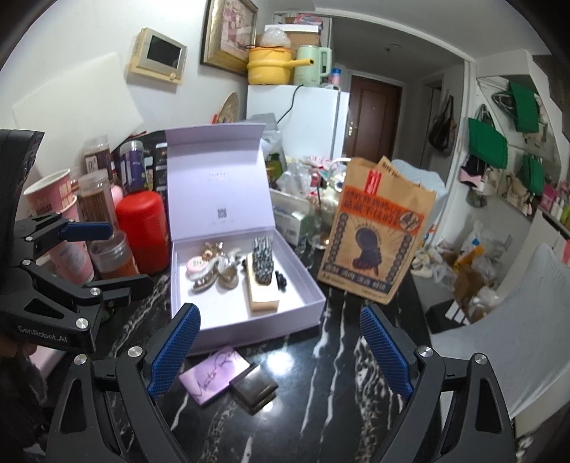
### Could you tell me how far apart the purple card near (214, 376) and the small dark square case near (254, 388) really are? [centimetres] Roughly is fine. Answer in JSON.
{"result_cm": 6}

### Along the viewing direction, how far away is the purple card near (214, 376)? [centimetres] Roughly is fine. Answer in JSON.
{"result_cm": 24}

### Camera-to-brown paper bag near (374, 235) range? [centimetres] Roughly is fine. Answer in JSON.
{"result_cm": 34}

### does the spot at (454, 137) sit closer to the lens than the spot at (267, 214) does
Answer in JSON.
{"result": false}

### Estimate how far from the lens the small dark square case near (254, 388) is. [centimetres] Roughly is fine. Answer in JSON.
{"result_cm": 21}

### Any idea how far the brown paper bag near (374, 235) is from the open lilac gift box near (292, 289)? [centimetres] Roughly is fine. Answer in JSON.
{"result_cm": 18}

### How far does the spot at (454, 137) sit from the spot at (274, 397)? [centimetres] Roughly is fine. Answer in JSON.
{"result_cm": 226}

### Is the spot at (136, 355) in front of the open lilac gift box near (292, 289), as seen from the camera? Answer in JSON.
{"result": true}

